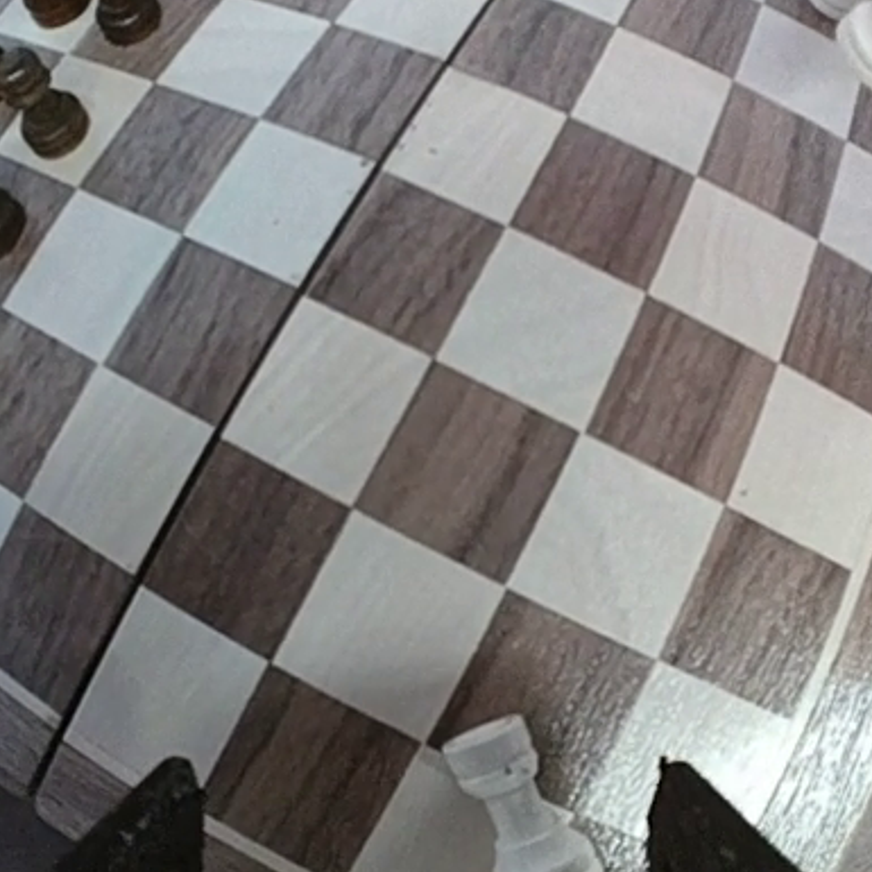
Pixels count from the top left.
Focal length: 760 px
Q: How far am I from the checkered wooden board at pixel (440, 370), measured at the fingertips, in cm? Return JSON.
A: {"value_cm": 7.5}
